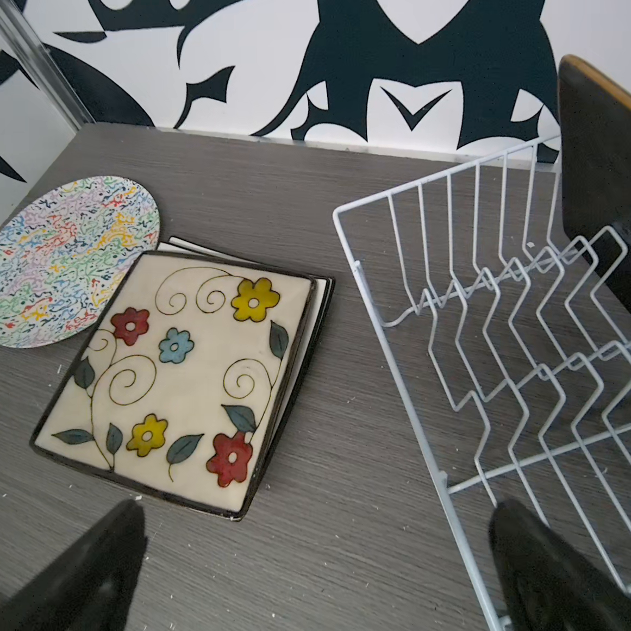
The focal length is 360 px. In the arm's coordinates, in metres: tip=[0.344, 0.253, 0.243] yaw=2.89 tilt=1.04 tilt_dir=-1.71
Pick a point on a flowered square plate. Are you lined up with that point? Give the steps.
Flowered square plate: at (167, 410)
Spot straight below the gripper: (373, 542)
Offset right in the picture ≈ -0.170 m
Offset up in the picture ≈ 0.096 m
Picture right, in the arm's axes = (cos(yaw), sin(yaw)) = (cos(2.89), sin(2.89)) = (-0.969, 0.249)
Picture up, in the arm's axes = (-sin(yaw), cos(yaw)) = (-0.249, -0.969)
Move = offset right · picture right + offset up · picture up = -0.170 · (-0.969, 0.249) + 0.096 · (-0.249, -0.969) = (0.141, -0.135) m
Goal = tip + move = (0.344, 0.253) + (0.141, -0.135) = (0.485, 0.118) m
Distance to move = √(0.141² + (-0.135)²) = 0.195 m
Lined up (within 0.02 m)? 0.195 ≥ 0.02, so no
